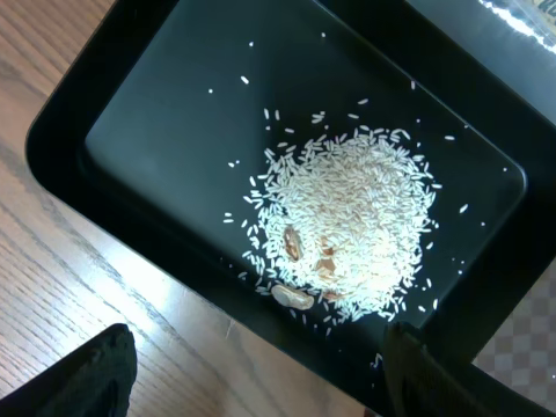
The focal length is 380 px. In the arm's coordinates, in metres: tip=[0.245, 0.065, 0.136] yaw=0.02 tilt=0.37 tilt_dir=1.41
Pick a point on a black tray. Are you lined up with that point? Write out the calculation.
Black tray: pixel (136, 139)
Going straight down, the gripper lands at: (238, 241)
Error right in the picture ≈ -0.063 m
Error up in the picture ≈ 0.062 m
Picture right, in the arm's axes = (cos(yaw), sin(yaw)) = (cos(0.02), sin(0.02)) = (1.000, 0.020)
Picture up, in the arm's axes = (-sin(yaw), cos(yaw)) = (-0.020, 1.000)
Move = error right * picture right + error up * picture up = -0.063 * (1.000, 0.020) + 0.062 * (-0.020, 1.000) = (-0.064, 0.061) m
Target = tip + move = (0.245, 0.065) + (-0.064, 0.061) = (0.181, 0.126) m
Distance to move = sqrt((-0.064)^2 + 0.061^2) = 0.088 m
Lined up (within 0.02 m)? 0.088 >= 0.02, so no
